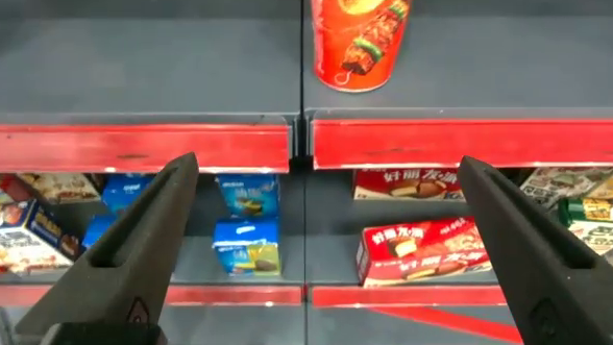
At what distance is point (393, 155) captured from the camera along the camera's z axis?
28.9cm

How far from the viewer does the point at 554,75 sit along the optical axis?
298mm

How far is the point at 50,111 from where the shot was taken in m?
0.27

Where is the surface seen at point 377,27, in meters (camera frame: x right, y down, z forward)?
(0.052, -0.105, 0.246)

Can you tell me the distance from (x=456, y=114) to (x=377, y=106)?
0.07 meters

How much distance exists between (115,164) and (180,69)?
0.325 feet

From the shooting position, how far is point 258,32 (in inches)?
13.19

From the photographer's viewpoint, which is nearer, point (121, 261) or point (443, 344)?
point (121, 261)

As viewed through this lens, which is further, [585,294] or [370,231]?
[370,231]

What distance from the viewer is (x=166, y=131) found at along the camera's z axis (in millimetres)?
265

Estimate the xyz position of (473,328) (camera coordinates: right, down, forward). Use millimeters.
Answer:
(421, 394, 846)

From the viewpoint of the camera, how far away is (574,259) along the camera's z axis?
0.08 metres

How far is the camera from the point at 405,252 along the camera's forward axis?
52.9 cm

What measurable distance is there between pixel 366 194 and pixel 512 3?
40.0 cm

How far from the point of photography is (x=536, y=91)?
0.29 m

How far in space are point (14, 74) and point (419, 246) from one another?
535 mm

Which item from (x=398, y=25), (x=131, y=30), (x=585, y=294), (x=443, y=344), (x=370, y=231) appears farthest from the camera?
(x=443, y=344)

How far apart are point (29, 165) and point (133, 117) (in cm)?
9.9

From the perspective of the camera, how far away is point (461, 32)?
0.34m

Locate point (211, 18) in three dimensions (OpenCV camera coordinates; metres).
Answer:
(-0.098, -0.159, 0.349)

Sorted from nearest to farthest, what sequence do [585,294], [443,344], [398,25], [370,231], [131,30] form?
[585,294], [398,25], [131,30], [370,231], [443,344]

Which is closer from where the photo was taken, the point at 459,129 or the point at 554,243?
the point at 554,243

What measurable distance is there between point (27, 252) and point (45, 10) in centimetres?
38.2
